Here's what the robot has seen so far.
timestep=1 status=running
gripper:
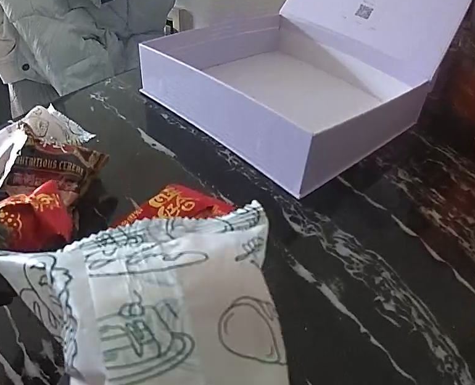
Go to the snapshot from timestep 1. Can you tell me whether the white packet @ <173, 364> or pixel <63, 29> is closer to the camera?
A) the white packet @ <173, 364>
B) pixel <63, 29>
A
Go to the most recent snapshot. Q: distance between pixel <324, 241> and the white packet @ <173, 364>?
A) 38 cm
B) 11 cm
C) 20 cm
C
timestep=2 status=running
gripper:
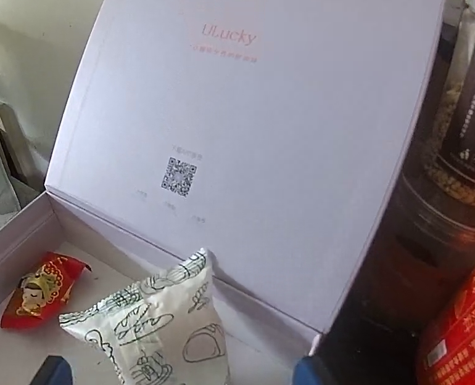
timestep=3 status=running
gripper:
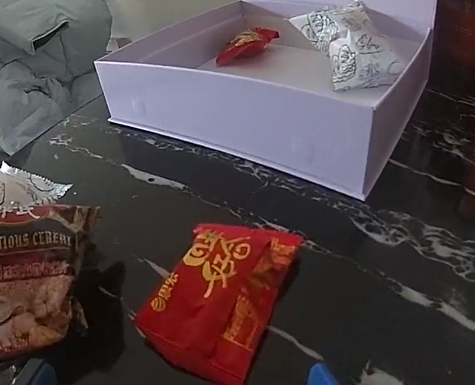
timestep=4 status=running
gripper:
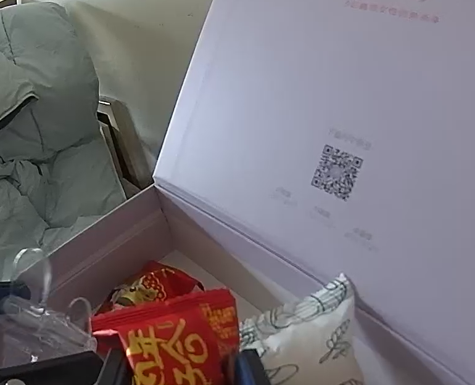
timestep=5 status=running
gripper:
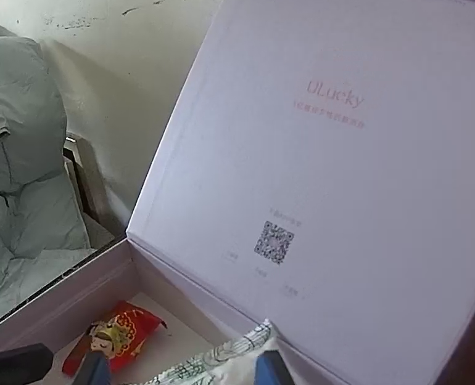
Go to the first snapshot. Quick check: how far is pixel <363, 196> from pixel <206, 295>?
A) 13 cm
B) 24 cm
B
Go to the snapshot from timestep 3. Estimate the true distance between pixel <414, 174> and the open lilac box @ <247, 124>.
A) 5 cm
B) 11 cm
B
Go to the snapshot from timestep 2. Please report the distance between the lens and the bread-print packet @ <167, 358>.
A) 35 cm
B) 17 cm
B
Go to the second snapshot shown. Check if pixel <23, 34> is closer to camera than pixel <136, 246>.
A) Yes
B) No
B
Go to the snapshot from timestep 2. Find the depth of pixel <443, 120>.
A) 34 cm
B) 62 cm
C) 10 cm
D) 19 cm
D
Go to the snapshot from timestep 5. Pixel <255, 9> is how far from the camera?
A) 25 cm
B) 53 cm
A
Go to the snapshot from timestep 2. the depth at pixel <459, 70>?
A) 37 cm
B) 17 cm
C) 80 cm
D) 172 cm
B
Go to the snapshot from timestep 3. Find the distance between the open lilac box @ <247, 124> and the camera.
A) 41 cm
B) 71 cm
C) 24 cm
C
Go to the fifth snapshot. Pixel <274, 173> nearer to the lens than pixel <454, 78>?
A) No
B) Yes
A
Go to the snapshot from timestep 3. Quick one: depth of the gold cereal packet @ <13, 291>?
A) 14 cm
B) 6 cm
A
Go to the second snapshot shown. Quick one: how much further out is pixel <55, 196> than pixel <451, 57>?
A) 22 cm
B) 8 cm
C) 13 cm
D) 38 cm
B
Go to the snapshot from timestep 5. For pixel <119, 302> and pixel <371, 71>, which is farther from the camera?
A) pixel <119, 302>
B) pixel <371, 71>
A
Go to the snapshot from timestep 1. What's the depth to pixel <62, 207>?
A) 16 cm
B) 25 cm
A
